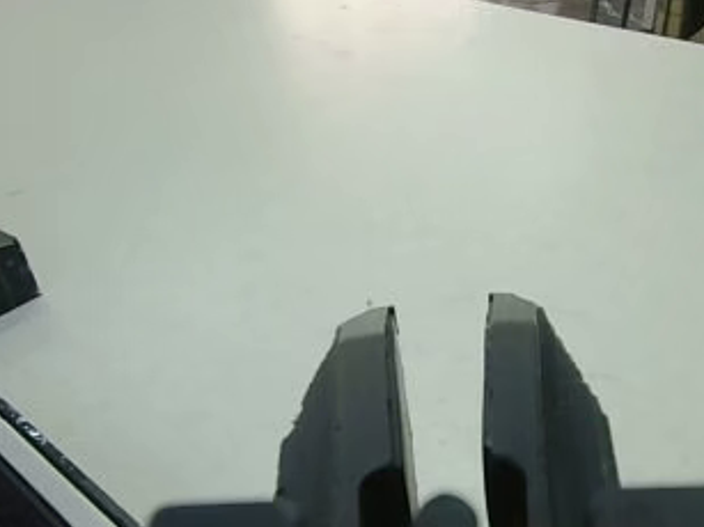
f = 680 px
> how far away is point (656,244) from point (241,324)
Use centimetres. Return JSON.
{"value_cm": 18.0}
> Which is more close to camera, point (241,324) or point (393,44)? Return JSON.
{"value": "point (241,324)"}
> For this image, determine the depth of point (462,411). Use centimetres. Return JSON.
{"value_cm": 21.2}
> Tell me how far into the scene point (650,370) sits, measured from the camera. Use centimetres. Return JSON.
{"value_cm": 22.0}
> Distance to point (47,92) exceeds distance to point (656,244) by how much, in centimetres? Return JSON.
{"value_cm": 22.5}
